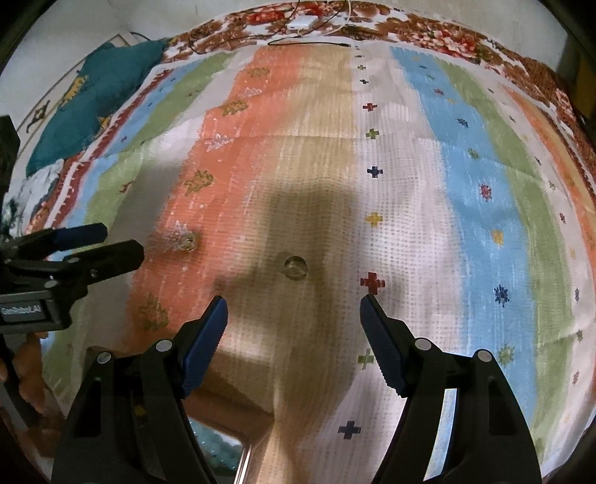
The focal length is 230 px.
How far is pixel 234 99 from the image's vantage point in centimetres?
30.8

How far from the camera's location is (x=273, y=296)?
0.579 feet

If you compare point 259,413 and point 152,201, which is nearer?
point 259,413

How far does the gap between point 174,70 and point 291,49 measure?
37.0 cm

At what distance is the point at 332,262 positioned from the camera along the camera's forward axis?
18.2 centimetres

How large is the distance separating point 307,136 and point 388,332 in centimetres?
23.1

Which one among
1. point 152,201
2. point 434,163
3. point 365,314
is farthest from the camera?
point 152,201

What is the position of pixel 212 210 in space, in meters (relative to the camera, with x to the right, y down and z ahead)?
(-0.085, -0.034, 0.218)

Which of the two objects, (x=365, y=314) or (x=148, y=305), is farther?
(x=148, y=305)

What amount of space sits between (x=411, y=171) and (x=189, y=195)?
24.0cm

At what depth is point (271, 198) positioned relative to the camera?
215 millimetres

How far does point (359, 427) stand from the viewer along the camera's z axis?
0.398 feet

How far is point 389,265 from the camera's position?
176 millimetres

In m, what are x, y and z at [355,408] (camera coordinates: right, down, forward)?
(0.041, 0.117, 0.129)

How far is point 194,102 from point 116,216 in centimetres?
24.1

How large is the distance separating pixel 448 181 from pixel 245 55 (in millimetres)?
514

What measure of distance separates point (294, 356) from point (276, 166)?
0.183m

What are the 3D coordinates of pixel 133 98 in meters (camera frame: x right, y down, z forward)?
(-0.473, -0.423, 0.431)

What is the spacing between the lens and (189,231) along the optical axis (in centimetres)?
21.2

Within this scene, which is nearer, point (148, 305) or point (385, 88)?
point (148, 305)

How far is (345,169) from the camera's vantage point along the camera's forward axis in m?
0.219

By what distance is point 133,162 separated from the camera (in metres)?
0.274

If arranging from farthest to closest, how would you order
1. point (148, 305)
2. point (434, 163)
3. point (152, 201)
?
point (152, 201) → point (434, 163) → point (148, 305)
